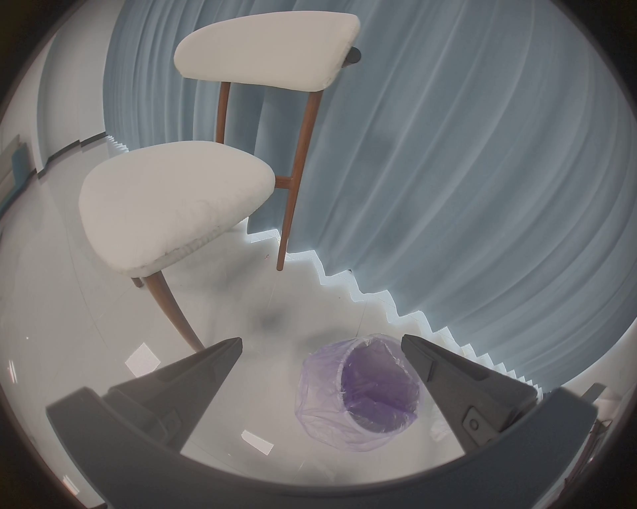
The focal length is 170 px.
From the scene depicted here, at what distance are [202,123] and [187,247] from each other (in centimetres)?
74.9

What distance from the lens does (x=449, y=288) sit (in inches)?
24.82

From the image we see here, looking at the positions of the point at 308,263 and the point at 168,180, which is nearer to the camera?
the point at 168,180

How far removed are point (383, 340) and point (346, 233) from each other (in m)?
0.348

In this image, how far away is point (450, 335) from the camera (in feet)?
2.364

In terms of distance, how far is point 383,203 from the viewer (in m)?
0.512

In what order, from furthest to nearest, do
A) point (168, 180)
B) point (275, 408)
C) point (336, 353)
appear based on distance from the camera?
point (275, 408) → point (336, 353) → point (168, 180)

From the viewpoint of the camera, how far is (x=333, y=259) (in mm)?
665

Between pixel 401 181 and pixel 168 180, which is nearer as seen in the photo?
pixel 168 180

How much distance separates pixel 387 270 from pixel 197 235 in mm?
584

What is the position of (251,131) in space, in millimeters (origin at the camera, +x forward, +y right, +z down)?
(473, -218, -410)

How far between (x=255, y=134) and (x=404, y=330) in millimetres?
980

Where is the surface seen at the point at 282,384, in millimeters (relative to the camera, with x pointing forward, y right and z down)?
(434, -105, 387)

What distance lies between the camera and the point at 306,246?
0.760m

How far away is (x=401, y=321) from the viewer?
724mm

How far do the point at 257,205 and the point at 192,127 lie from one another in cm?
74.6

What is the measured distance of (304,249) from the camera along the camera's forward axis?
30.27 inches

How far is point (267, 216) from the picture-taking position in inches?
28.26

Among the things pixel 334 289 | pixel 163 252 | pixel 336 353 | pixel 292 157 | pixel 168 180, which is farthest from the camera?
pixel 334 289

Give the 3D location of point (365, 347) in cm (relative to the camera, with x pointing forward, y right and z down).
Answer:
(35.5, 10.8, 21.0)

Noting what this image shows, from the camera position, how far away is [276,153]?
51.8 centimetres

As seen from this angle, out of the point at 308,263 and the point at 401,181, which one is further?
the point at 308,263

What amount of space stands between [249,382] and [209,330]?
20.5cm
